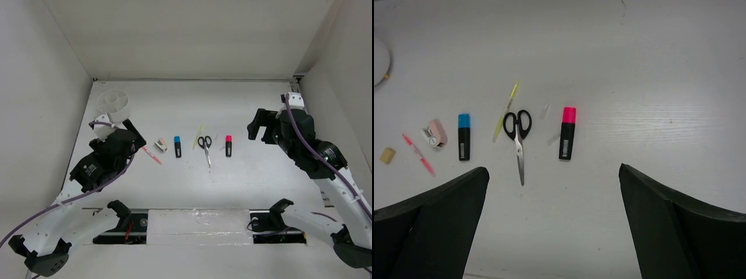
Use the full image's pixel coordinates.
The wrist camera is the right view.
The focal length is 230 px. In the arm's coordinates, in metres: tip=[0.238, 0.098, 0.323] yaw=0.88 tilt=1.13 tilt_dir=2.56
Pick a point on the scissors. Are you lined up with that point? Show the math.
Scissors: pixel (518, 136)
Going straight down, the gripper lands at: (595, 188)
Offset right in the image ≈ -0.157 m
Offset up in the image ≈ 0.111 m
Image right, in the arm's axes = (cos(yaw), sin(yaw)) = (cos(0.88), sin(0.88)) = (0.637, 0.771)
Image up, in the arm's axes = (-sin(yaw), cos(yaw)) = (-0.771, 0.637)
Move = offset right × image right + offset up × image up = -0.157 × (0.637, 0.771) + 0.111 × (-0.771, 0.637) = (-0.186, -0.050) m
Target = tip + move = (0.238, 0.098) + (-0.186, -0.050) = (0.052, 0.048) m
Distance to move = √((-0.186)² + (-0.050)²) = 0.193 m
Lined up (within 0.02 m)? 0.193 ≥ 0.02, so no
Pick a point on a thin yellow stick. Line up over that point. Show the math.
Thin yellow stick: pixel (506, 110)
Going straight down, the gripper lands at: (595, 188)
Offset right in the image ≈ -0.185 m
Offset up in the image ≈ 0.173 m
Image right, in the arm's axes = (cos(yaw), sin(yaw)) = (cos(0.88), sin(0.88)) = (0.637, 0.771)
Image up, in the arm's axes = (-sin(yaw), cos(yaw)) = (-0.771, 0.637)
Move = offset right × image right + offset up × image up = -0.185 × (0.637, 0.771) + 0.173 × (-0.771, 0.637) = (-0.251, -0.032) m
Target = tip + move = (0.238, 0.098) + (-0.251, -0.032) = (-0.013, 0.066) m
Distance to move = √((-0.251)² + (-0.032)²) = 0.253 m
Lined up to begin with (within 0.02 m)? 0.253 ≥ 0.02, so no
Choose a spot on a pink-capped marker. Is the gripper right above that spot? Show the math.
Pink-capped marker: pixel (567, 132)
Going straight down, the gripper lands at: (595, 188)
Offset right in the image ≈ -0.049 m
Offset up in the image ≈ 0.110 m
Image right, in the arm's axes = (cos(yaw), sin(yaw)) = (cos(0.88), sin(0.88)) = (0.637, 0.771)
Image up, in the arm's axes = (-sin(yaw), cos(yaw)) = (-0.771, 0.637)
Move = offset right × image right + offset up × image up = -0.049 × (0.637, 0.771) + 0.110 × (-0.771, 0.637) = (-0.116, 0.032) m
Target = tip + move = (0.238, 0.098) + (-0.116, 0.032) = (0.122, 0.130) m
Distance to move = √((-0.116)² + 0.032²) = 0.120 m
Lined up (within 0.02 m)? 0.120 ≥ 0.02, so no
